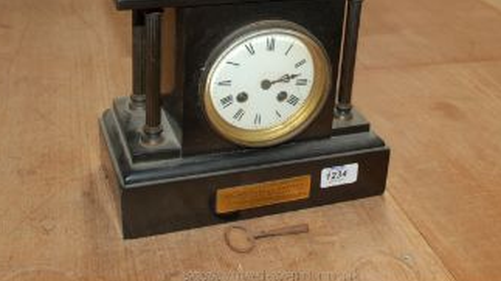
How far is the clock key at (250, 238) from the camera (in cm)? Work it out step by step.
Edge pixels: (223, 234), (309, 231)
Real size ≈ 9.0 cm
Apparent size = √((309 − 223)² + (234 − 231)²) = 86 px
Focal length ≈ 710 px
Distance = focal length × real size / apparent size = 710 × 9.0 / 86 = 74.3 cm
